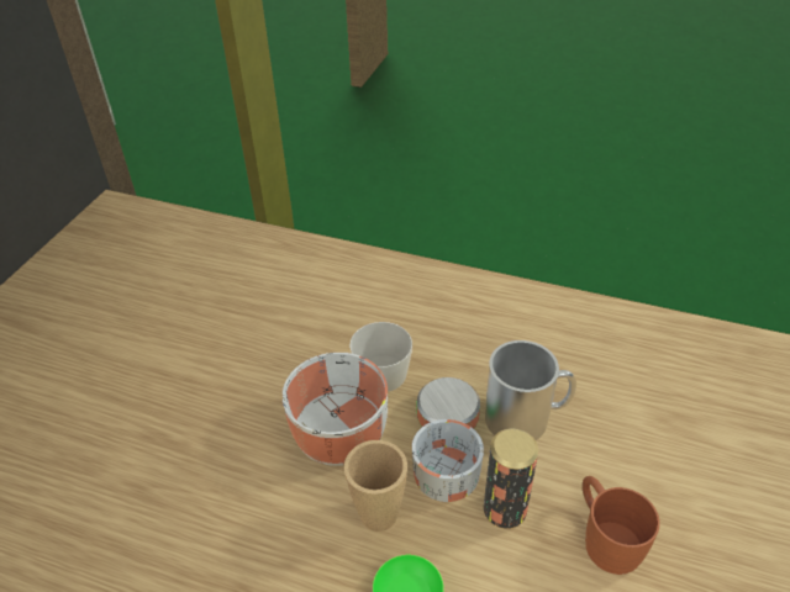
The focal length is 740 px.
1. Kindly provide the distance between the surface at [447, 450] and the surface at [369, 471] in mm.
129
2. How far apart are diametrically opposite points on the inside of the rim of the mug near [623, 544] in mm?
69
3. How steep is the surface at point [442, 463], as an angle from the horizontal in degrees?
0
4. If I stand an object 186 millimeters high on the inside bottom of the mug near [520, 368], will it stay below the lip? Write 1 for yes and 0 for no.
0
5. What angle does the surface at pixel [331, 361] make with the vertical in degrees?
1
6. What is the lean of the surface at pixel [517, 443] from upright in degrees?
90
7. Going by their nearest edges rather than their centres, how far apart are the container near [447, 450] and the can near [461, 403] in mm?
6
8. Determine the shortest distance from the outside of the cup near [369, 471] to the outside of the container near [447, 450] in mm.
28
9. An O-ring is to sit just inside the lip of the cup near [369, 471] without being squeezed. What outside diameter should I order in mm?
62
